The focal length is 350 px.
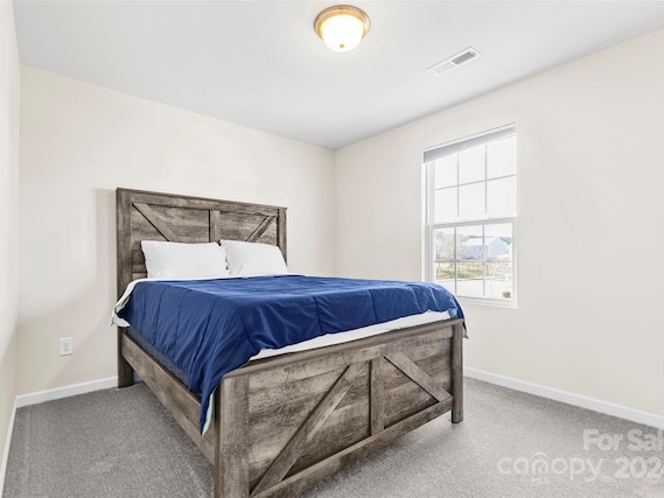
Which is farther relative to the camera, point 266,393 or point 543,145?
point 543,145

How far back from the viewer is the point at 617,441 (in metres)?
1.98

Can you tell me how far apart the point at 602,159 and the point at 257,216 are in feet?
9.77

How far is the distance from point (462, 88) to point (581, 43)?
82 cm

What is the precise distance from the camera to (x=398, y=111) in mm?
3359

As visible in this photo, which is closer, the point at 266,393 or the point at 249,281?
the point at 266,393

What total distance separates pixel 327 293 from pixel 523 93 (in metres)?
2.41

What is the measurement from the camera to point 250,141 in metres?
3.78

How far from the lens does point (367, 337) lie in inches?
69.4

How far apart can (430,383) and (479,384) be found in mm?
1175

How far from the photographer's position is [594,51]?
2395mm

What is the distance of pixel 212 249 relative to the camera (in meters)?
3.11

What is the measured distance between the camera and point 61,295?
2627 mm

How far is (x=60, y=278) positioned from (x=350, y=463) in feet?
8.22

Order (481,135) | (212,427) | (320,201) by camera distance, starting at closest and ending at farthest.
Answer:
(212,427), (481,135), (320,201)

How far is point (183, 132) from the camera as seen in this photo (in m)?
3.28

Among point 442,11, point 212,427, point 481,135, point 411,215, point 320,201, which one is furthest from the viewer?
point 320,201

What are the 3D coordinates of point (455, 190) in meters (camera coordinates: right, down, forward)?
(1.20, -0.57, 3.37)

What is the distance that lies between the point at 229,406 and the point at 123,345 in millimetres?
2019

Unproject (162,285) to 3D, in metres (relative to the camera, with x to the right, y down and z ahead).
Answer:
(-1.09, 0.23, 2.23)

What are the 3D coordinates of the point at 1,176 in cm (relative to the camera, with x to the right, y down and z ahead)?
(-155, -34, 162)

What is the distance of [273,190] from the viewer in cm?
399
